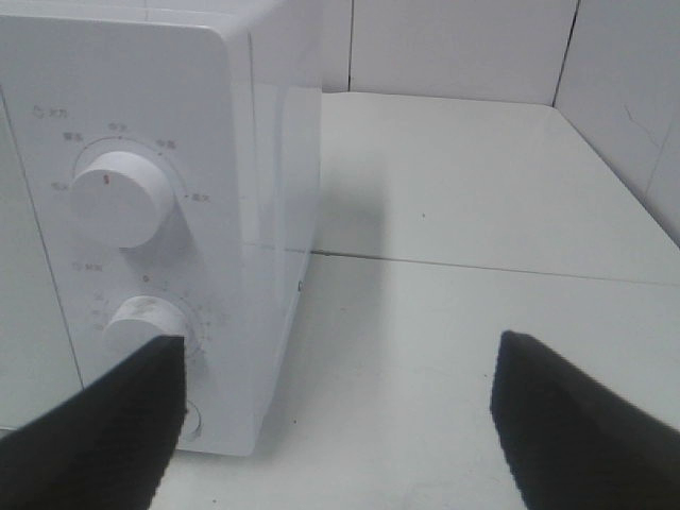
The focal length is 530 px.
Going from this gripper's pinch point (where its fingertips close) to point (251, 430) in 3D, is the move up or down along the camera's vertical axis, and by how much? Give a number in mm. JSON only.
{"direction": "down", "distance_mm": 79}

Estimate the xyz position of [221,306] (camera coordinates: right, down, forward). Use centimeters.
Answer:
(-5.7, 3.4, 25.5)

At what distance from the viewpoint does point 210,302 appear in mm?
254

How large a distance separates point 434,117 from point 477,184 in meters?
0.29

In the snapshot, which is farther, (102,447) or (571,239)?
(571,239)

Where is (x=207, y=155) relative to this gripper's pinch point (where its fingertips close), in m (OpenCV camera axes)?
(-0.054, -0.064, 0.098)

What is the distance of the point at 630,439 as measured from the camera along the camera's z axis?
76 mm

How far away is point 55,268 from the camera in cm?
25.4

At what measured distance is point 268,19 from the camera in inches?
9.93

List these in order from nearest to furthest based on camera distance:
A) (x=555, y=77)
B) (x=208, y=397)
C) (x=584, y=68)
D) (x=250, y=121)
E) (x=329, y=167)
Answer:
(x=250, y=121)
(x=208, y=397)
(x=329, y=167)
(x=584, y=68)
(x=555, y=77)

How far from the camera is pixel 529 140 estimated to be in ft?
2.89

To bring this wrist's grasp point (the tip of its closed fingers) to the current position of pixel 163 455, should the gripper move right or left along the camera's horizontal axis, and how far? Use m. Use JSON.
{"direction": "left", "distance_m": 0.035}

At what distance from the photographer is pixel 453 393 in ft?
1.28

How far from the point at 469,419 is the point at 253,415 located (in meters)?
0.16

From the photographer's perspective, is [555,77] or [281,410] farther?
[555,77]

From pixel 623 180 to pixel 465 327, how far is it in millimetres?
415

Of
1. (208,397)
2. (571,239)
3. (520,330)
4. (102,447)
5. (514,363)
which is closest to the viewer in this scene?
(102,447)

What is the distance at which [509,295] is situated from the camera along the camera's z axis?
50.2 centimetres

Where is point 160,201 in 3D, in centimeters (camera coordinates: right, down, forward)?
(-7.2, -1.4, 21.6)

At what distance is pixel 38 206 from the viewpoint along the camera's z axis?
23.7 centimetres

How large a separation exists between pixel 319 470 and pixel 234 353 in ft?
0.36

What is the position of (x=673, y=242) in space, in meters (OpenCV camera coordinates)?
(0.379, 0.009, 0.609)

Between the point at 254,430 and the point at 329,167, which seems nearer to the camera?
the point at 254,430

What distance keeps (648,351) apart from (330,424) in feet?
0.93

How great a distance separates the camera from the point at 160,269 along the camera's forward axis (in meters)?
0.25

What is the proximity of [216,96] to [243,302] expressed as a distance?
0.323 ft

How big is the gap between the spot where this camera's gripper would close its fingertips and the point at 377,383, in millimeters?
286
